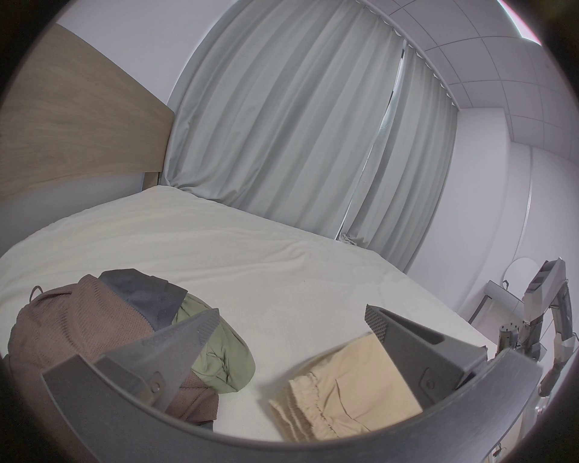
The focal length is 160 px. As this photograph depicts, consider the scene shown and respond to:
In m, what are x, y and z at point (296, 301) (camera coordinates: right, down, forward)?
(0.017, 0.174, 0.370)

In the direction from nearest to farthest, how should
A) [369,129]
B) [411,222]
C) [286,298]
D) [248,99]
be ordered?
[286,298] < [248,99] < [369,129] < [411,222]

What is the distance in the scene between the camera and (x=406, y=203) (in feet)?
4.79

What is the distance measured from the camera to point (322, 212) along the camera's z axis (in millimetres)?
1264

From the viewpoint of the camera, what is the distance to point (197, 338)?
0.211ft

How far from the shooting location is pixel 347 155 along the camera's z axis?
3.654 ft

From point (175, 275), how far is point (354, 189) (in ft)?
4.39

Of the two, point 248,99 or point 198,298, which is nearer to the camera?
point 198,298

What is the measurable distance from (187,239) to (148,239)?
117mm

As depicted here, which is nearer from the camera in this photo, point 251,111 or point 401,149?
point 251,111

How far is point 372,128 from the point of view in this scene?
1082 millimetres

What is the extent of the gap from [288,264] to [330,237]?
2.930 feet

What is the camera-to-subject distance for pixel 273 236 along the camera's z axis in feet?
2.57

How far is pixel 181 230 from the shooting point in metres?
0.45

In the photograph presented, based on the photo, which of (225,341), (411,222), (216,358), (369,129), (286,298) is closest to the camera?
(216,358)

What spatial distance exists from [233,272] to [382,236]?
1.64 metres

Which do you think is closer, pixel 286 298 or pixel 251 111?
pixel 286 298

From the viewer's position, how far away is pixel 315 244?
95.5 cm

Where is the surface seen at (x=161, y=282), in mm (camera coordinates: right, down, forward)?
(-204, 82, 199)

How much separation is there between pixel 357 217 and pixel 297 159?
0.77 m

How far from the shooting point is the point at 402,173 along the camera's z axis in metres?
1.28

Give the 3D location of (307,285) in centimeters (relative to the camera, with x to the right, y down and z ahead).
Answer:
(5.6, 16.5, 46.2)

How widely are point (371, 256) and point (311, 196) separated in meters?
0.74
